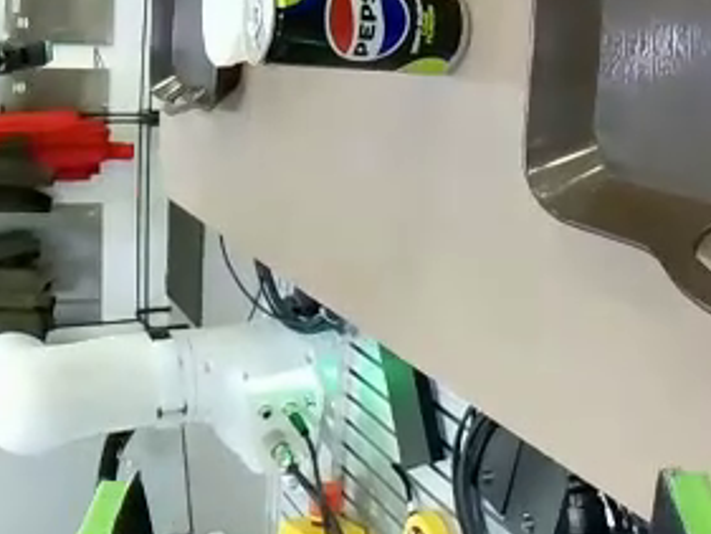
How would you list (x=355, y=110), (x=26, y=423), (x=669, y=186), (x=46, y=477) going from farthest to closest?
1. (x=46, y=477)
2. (x=26, y=423)
3. (x=355, y=110)
4. (x=669, y=186)

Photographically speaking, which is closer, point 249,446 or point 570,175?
point 570,175

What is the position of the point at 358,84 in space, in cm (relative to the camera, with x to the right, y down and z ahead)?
(0.1, -12.4, 61.8)

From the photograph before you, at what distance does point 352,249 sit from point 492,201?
17.8 cm

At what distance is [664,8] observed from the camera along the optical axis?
34.5cm

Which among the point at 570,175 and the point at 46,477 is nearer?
the point at 570,175

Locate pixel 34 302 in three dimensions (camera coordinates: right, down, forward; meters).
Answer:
(-1.556, 0.177, 4.267)

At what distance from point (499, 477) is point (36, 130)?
3.690 meters

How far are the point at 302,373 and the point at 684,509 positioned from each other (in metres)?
0.926

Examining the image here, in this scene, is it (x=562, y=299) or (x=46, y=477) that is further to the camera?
(x=46, y=477)

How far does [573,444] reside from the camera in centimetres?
42.4

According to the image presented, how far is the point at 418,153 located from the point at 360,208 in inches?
3.51

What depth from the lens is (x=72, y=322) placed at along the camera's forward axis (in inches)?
182.01

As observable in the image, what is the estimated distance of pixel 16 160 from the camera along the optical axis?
13.225 ft

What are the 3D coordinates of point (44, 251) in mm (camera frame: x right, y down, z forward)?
(-1563, -69, 4437)

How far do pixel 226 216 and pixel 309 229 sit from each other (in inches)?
8.53

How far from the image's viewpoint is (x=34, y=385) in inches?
36.64

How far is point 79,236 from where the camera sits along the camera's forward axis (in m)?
4.487

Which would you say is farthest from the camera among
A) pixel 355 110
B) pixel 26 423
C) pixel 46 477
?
pixel 46 477

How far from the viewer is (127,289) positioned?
15.384 ft

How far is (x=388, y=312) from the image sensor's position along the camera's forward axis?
593 mm

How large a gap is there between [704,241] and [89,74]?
4.089 meters

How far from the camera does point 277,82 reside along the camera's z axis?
762 mm
